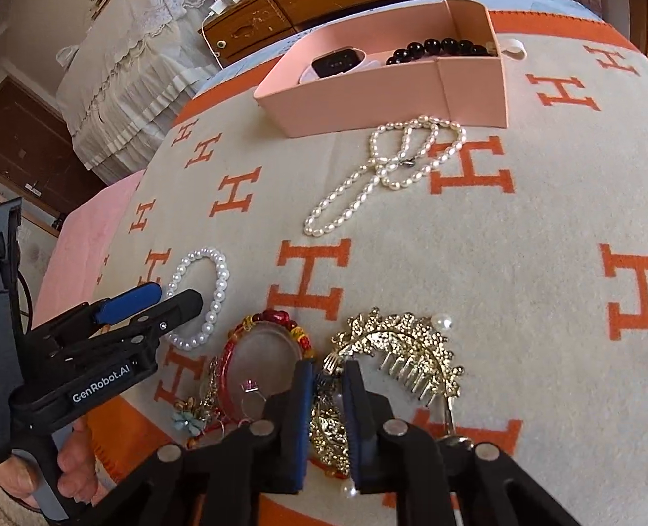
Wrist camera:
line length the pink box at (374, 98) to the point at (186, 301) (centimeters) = 17.5
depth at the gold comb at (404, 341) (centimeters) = 12.1
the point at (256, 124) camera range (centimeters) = 27.4
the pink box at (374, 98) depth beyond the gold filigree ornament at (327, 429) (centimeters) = 5.3
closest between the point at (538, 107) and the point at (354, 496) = point at (354, 496)
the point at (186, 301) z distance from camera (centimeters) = 17.8
